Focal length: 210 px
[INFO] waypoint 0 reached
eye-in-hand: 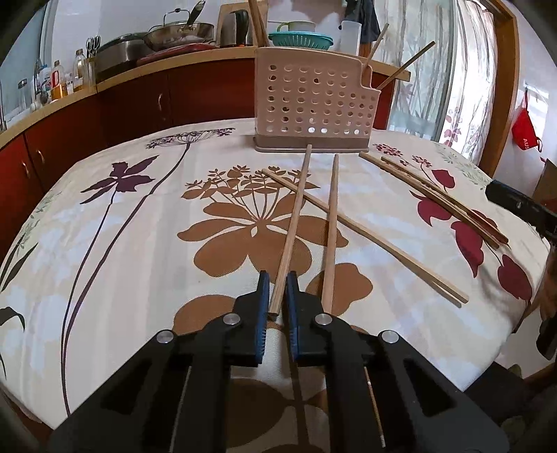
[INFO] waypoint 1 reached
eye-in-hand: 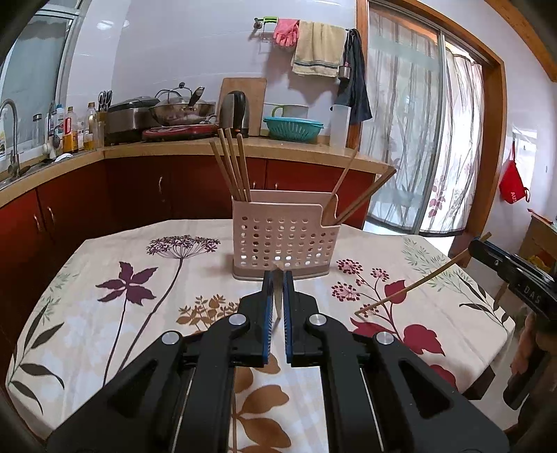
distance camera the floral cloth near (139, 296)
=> The photo places the floral cloth near (139, 296) at a depth of 11.3in.
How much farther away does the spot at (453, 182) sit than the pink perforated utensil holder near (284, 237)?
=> The spot at (453, 182) is farther from the camera than the pink perforated utensil holder near (284, 237) by 37.3in.
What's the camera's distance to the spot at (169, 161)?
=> Judging by eye, the spot at (169, 161) is 26.7in from the camera.
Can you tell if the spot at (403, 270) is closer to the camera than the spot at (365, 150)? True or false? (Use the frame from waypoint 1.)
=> True.
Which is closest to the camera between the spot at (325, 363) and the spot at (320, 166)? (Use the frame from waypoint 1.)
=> Between the spot at (320, 166) and the spot at (325, 363), the nearer to the camera turns out to be the spot at (325, 363).
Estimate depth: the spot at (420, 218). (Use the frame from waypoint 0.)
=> The spot at (420, 218) is at a depth of 7.4in.
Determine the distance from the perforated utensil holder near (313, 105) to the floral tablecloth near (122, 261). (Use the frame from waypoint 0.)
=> The perforated utensil holder near (313, 105) and the floral tablecloth near (122, 261) are 10.8in apart.
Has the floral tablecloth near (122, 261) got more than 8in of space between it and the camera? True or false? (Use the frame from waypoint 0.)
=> False.
